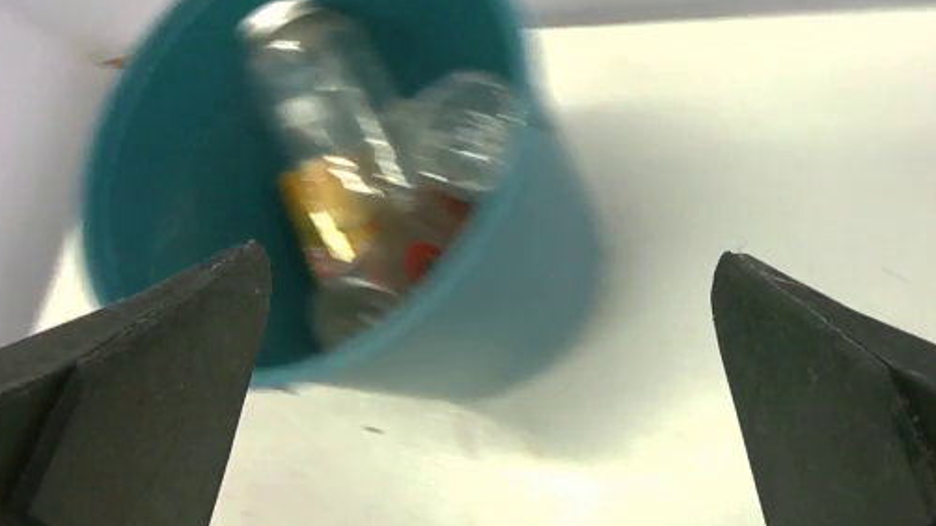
am i left of the bin at pixel (x=474, y=351)

no

From the fingertips, how far forward (along the gripper axis) is the bin at pixel (x=474, y=351)? Round it.

10 centimeters or so.

